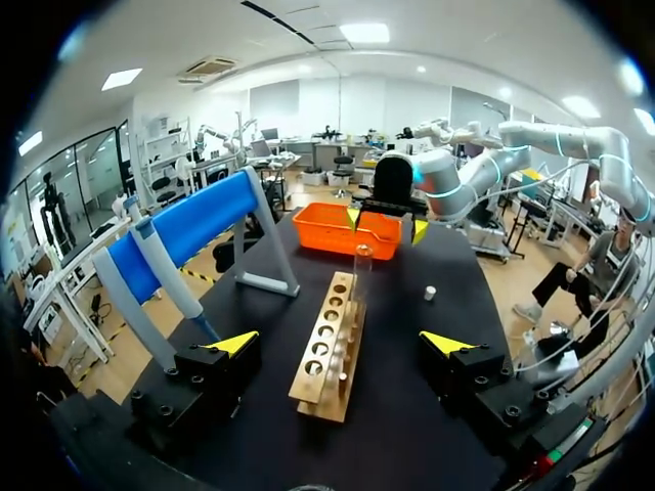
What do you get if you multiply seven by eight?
Seven times eight is fifty-six.
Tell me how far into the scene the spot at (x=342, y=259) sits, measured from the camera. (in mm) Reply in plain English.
The spot at (x=342, y=259) sits 580 millimetres from the camera.
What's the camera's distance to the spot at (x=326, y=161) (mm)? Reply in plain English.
The spot at (x=326, y=161) appears at a camera distance of 3871 millimetres.
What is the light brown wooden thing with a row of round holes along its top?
A wooden test tube rack
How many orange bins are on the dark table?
There is one orange bin on the table.
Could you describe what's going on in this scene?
This is a bright lab or workshop seen through a wide, fisheye-like view, with a dark table in the middle holding a wooden rack, an orange bin and a blue and grey stand. Black gripper parts with yellow tips reach in from the bottom, and white robot arms stand on the right. Desks, shelves and chairs fill the background, and a person is sitting off to the right.
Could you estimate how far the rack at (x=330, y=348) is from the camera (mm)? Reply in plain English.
The rack at (x=330, y=348) is at a depth of 264 millimetres.
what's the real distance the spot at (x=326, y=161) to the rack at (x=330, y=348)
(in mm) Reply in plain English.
As the crow flies, the spot at (x=326, y=161) to the rack at (x=330, y=348) is 4099 millimetres.
